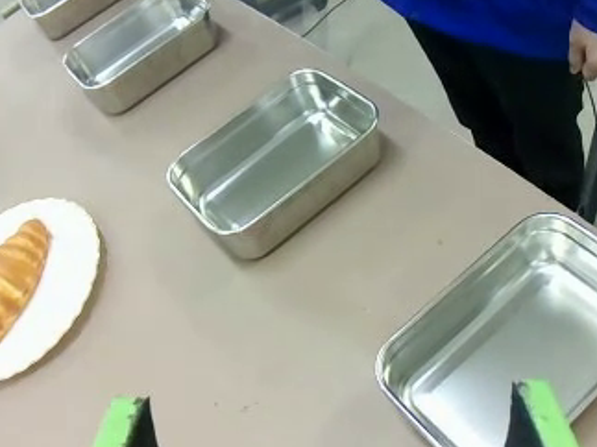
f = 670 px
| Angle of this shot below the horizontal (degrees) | 49° |
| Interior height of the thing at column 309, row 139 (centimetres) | 5.1 cm |
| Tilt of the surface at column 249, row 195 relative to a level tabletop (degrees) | 3° |
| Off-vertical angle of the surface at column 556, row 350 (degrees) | 89° |
